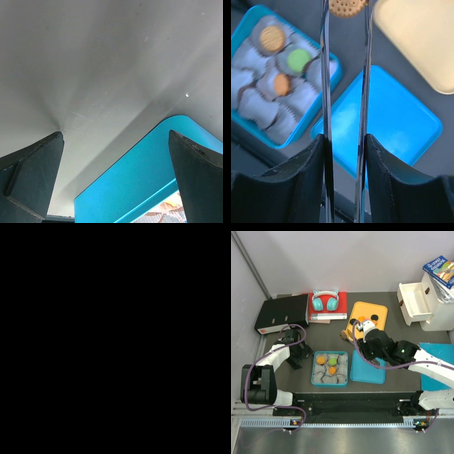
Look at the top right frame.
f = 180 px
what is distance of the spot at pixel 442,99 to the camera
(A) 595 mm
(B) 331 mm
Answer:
B
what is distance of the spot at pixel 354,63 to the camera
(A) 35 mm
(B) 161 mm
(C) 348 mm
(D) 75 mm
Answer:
C
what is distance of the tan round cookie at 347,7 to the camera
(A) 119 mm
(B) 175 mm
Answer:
B
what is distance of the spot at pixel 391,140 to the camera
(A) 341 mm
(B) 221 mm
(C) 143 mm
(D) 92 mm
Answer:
A
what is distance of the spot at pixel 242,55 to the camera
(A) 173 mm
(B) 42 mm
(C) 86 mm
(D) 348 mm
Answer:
D
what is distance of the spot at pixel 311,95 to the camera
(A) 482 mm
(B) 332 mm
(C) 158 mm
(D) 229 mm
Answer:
B
